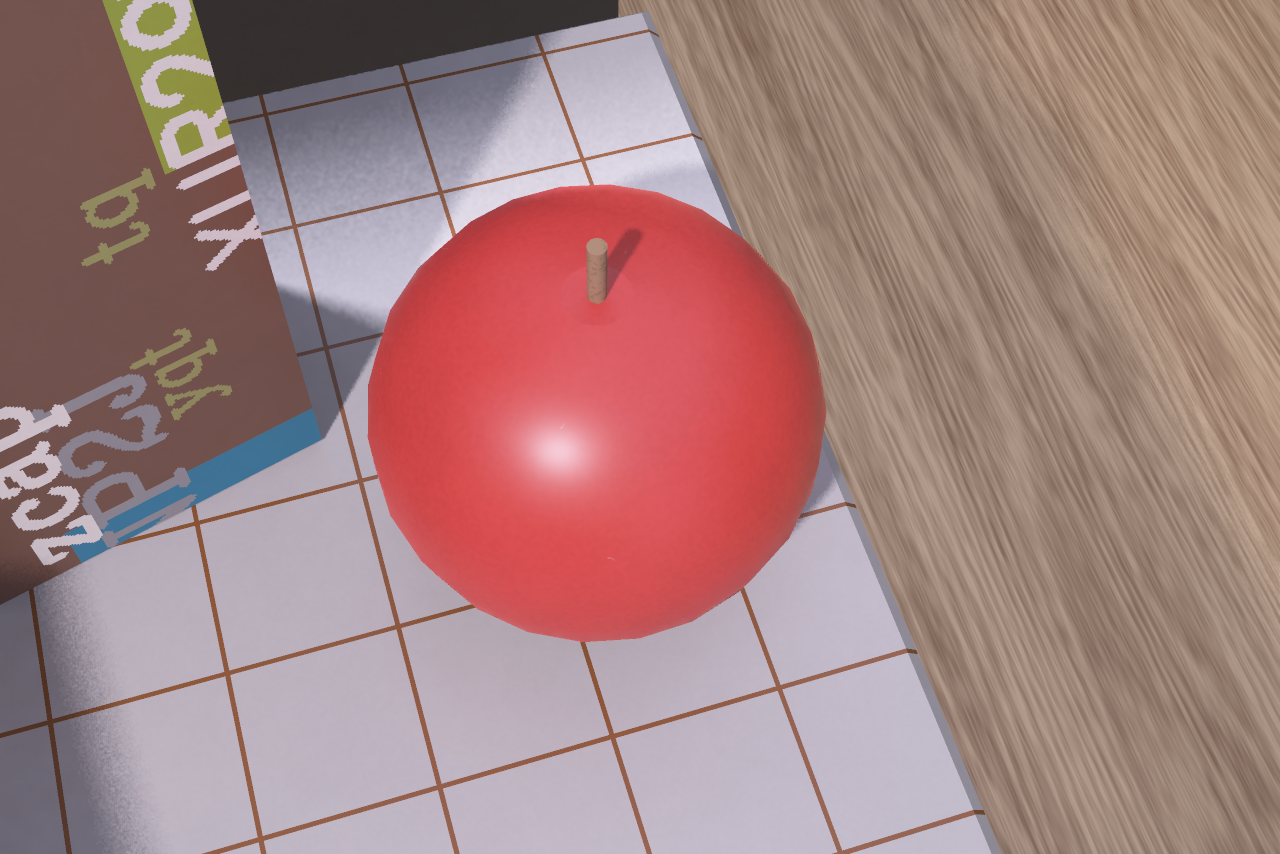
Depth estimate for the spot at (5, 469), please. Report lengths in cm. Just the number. 22.1
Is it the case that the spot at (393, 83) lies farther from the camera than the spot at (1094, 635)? no
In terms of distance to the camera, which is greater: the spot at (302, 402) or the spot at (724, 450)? spot at (302, 402)
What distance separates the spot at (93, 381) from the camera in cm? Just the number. 21.7
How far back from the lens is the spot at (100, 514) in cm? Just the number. 24.1
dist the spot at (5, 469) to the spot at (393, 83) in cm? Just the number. 10.9
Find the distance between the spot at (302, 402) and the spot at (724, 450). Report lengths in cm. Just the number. 7.5
